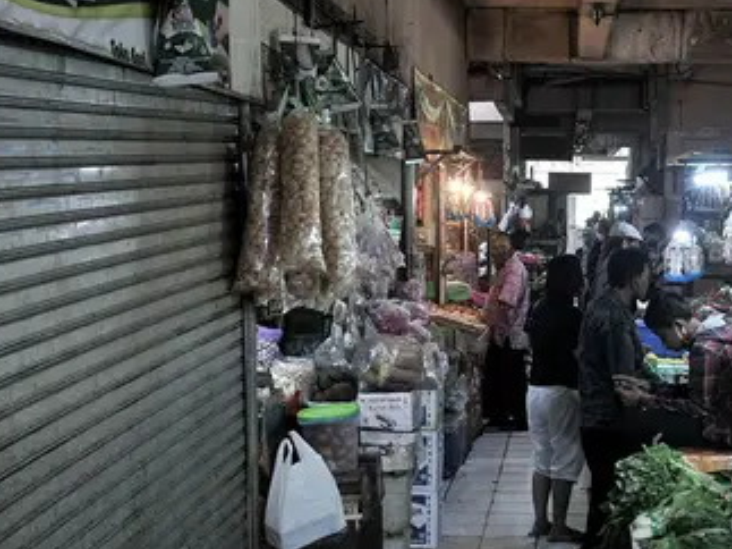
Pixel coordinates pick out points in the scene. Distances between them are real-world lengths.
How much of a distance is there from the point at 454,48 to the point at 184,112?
32.4ft

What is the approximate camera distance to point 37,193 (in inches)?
135

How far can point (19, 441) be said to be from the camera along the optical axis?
3.31 metres

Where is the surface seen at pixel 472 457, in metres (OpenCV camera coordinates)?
(1.09, 1.86, 11.56)

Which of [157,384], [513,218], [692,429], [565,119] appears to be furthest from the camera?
[565,119]

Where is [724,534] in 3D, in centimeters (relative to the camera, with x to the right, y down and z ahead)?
(171, 124, 526)

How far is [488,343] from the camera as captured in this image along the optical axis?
12610mm

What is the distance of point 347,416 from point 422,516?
239 cm

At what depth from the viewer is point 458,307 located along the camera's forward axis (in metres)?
12.4

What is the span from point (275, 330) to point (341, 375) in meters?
0.47

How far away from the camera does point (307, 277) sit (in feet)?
17.9

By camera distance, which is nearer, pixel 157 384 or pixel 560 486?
pixel 157 384

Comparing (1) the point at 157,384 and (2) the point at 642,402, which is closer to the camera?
(1) the point at 157,384

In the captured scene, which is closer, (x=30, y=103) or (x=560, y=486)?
(x=30, y=103)

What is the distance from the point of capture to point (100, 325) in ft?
12.8

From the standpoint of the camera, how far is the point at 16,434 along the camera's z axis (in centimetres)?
329

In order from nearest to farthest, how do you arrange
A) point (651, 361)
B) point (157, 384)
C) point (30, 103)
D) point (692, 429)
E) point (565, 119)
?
point (30, 103)
point (157, 384)
point (692, 429)
point (651, 361)
point (565, 119)

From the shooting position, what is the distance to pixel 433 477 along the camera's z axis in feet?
26.6

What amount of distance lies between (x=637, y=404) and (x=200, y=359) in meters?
3.80

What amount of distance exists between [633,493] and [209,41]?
3.45 metres

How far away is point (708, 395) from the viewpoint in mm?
8571

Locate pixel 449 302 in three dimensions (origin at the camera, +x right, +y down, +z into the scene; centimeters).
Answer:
(94, 32, 1278)

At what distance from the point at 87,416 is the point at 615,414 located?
4850 mm
